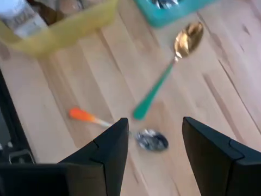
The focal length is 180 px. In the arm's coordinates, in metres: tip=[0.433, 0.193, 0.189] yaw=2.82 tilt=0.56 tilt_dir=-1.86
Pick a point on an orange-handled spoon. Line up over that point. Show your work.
Orange-handled spoon: pixel (151, 140)
Spot straight below the gripper: (150, 131)
Gap right in the picture ≈ 0.002 m
Gap up in the picture ≈ -0.014 m
Picture right, in the arm's axes = (cos(yaw), sin(yaw)) = (cos(2.82), sin(2.82)) = (-0.949, 0.316)
Picture up, in the arm's axes = (-sin(yaw), cos(yaw)) = (-0.316, -0.949)
Move = gap right × picture right + gap up × picture up = 0.002 × (-0.949, 0.316) + (-0.014) × (-0.316, -0.949) = (0.003, 0.014) m
Goal = tip + move = (0.433, 0.193) + (0.003, 0.014) = (0.436, 0.207) m
Length of the move = √(0.003² + 0.014²) = 0.014 m
Lined up before moving (within 0.02 m)? 0.014 < 0.02, so yes
